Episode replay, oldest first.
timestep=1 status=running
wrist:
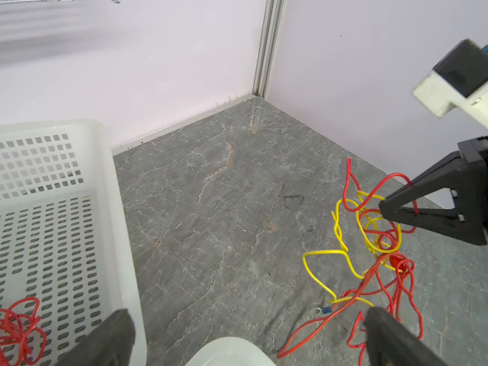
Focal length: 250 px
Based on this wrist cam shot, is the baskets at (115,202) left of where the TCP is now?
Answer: yes
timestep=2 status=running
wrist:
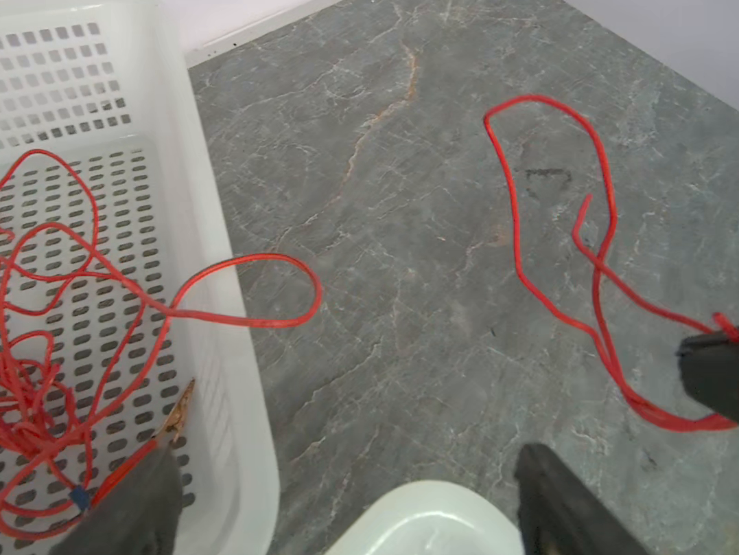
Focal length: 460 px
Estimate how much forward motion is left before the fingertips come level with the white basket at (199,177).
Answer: ~16.7 cm
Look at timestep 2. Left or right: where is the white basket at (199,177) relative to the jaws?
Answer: left
